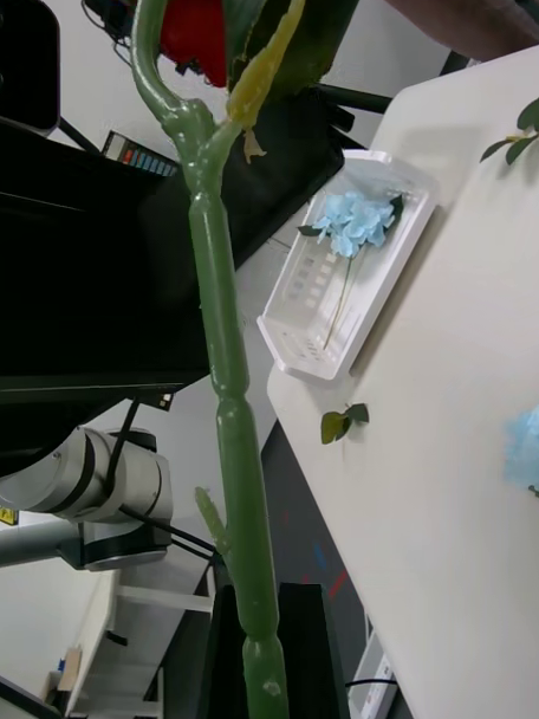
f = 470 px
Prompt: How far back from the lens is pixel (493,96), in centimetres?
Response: 66.6

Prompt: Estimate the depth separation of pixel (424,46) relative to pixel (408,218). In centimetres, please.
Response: 157.1

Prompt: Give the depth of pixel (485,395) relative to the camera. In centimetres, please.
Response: 51.7

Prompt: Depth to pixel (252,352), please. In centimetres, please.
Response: 256.9

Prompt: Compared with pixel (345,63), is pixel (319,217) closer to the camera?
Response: yes

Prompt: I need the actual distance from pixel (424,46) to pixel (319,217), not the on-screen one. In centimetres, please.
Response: 203.5

